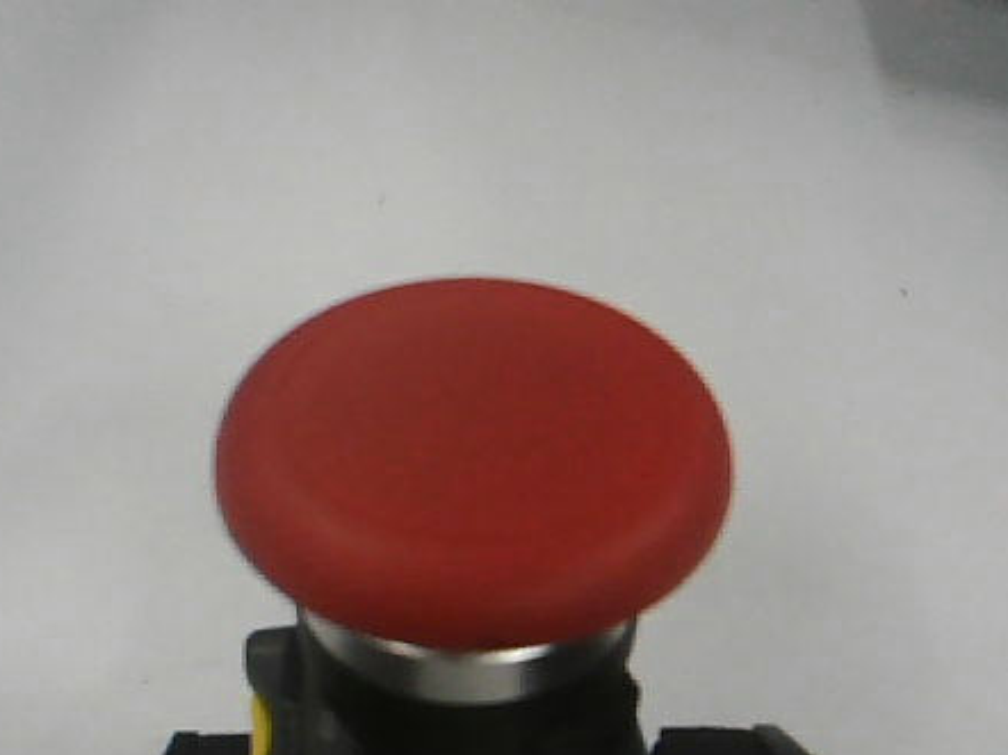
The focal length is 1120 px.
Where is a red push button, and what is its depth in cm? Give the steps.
Location: (468, 461)
Endpoints: (217, 464), (730, 464)
Span in the image = 730 − 217 = 513 px
Real span ≈ 3.7 cm
Distance from the camera = focal length × real span / span in the image = 1120 × 3.7 / 513 = 8.1 cm
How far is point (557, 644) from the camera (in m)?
0.078
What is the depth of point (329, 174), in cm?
22.2
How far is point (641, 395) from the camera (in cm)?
8.6
